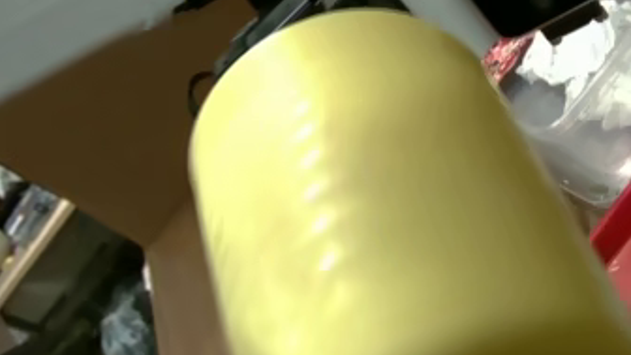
- Tell me how far into the scene point (64, 136) sits, measured from the camera. (in metres) Roughly is fine. Answer in a sentence.
- I'd estimate 0.90 m.
- Find the distance between point (613, 196) and the camera. (in metres) Roughly is fine. Tell me briefly.
- Close to 0.40 m.
- How much distance lies between point (64, 136) and point (451, 241), point to point in metres? Roughly is fine. Answer in a sentence.
- It comes to 0.90 m.
